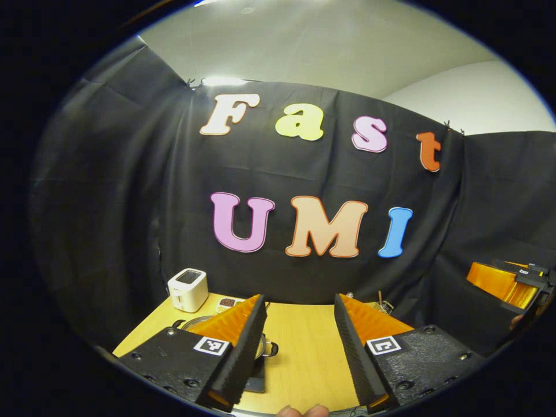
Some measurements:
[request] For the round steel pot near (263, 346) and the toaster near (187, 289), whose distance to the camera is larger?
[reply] the toaster
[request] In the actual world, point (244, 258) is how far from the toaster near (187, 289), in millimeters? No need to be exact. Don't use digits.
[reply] three hundred thirty-two millimetres
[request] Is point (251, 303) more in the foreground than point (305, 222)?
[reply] yep
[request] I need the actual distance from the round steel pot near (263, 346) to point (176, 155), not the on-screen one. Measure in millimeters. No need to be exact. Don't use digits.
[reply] one thousand one hundred twenty-six millimetres
